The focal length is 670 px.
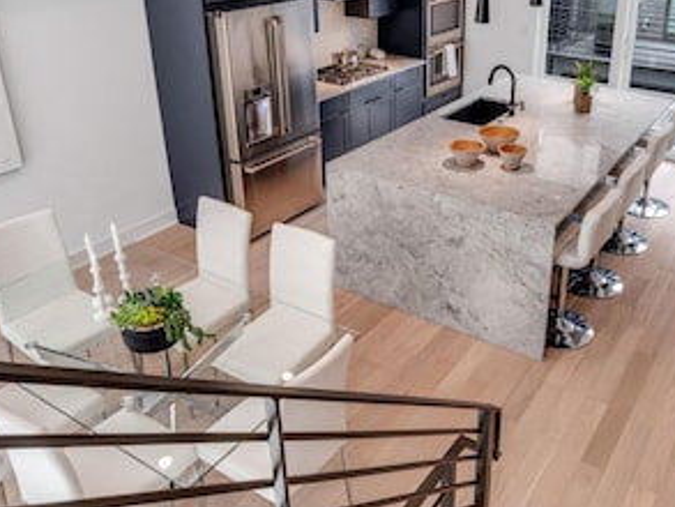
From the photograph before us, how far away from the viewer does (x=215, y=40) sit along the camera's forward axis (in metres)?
4.62

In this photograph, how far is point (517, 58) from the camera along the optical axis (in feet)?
22.9

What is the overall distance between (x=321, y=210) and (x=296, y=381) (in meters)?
3.31

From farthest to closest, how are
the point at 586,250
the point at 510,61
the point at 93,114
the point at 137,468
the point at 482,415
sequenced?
the point at 510,61 > the point at 93,114 > the point at 586,250 > the point at 137,468 > the point at 482,415

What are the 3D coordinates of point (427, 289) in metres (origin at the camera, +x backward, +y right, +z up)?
(-4.33, 0.59, -0.22)

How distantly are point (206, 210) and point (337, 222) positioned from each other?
999mm

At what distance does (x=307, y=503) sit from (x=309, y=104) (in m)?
3.08

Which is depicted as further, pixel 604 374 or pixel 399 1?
pixel 399 1

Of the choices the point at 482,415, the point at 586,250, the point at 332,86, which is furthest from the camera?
the point at 332,86

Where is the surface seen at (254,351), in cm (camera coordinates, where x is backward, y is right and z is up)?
(-342, -37, -45)

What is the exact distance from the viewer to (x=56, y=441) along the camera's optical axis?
84 cm

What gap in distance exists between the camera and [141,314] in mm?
3025

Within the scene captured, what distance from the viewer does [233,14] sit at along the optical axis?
457 cm

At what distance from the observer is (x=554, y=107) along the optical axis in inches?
200

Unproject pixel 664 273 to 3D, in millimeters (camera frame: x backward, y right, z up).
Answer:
(-4706, 2420, -150)

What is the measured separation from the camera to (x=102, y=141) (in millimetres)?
5047

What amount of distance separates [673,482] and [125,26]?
4.42 meters

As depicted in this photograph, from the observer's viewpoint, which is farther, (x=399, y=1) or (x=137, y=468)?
(x=399, y=1)

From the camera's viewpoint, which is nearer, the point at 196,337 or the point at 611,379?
the point at 196,337

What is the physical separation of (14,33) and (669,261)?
4718mm

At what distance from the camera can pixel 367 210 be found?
4362 mm

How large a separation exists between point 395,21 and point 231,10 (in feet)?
7.91

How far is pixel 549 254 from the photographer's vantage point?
11.8 ft
